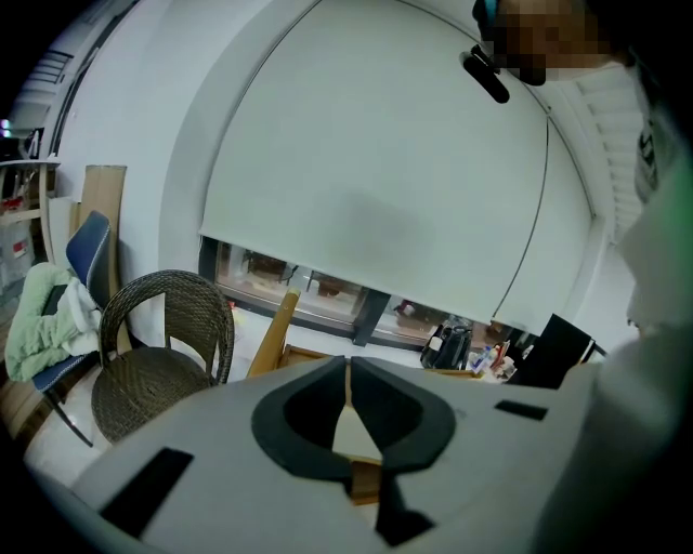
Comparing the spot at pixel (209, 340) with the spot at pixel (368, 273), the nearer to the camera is the spot at pixel (209, 340).
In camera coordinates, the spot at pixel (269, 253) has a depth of 642 millimetres.
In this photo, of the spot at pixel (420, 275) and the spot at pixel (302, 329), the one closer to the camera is the spot at pixel (420, 275).
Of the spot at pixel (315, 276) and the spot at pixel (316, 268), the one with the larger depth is the spot at pixel (315, 276).
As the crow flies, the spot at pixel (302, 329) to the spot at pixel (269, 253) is 451 millimetres.
